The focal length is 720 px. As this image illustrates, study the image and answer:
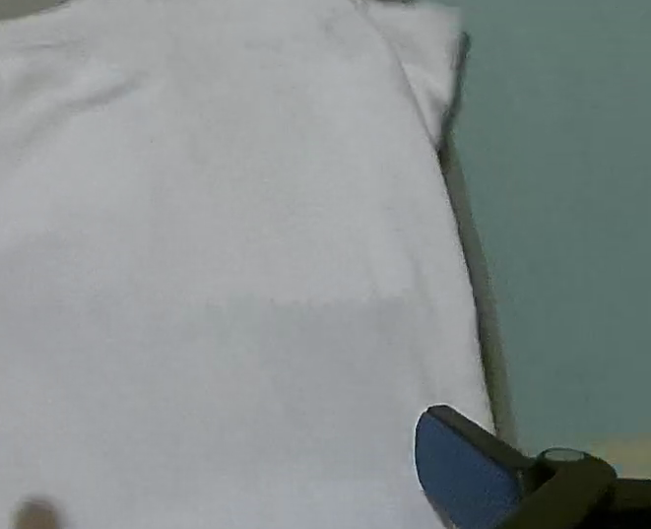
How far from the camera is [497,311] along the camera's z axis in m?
0.19

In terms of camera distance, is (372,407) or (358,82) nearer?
(372,407)

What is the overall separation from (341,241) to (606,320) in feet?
0.25

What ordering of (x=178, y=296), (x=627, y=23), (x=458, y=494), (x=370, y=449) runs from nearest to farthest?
(x=458, y=494) → (x=370, y=449) → (x=178, y=296) → (x=627, y=23)

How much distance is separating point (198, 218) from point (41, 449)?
75mm

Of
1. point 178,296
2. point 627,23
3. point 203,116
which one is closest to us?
point 178,296

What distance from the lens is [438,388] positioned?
161 mm

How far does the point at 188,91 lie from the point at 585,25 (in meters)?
0.17

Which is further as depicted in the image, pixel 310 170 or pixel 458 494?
pixel 310 170

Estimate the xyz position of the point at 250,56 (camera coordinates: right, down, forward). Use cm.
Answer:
(-2.5, -7.2, 24.8)

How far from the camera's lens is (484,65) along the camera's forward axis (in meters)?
0.27

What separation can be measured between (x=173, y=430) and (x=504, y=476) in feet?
0.27

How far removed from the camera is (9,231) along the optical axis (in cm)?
20.0

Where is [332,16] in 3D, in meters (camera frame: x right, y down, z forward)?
(0.004, -0.091, 0.261)

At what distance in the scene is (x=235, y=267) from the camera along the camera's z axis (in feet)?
0.61

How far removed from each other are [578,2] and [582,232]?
0.460ft

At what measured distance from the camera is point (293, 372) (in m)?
0.17

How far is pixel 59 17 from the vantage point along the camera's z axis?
29.0cm

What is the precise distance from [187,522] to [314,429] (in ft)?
0.11

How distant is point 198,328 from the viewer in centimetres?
17.7

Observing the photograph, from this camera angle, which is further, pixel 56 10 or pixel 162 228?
pixel 56 10

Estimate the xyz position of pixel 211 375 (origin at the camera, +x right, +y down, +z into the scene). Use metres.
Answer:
(-0.026, 0.026, 0.169)

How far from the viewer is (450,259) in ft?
0.59
